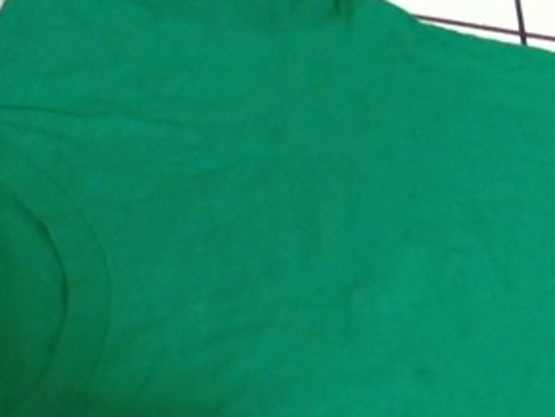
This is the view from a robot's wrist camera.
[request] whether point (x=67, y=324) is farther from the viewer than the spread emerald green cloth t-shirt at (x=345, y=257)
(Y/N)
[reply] N
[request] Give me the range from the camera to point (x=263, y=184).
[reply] About 0.400m.
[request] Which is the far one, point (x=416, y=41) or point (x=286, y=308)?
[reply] Looks like point (x=416, y=41).
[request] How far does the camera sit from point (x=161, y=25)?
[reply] 0.438m or so.
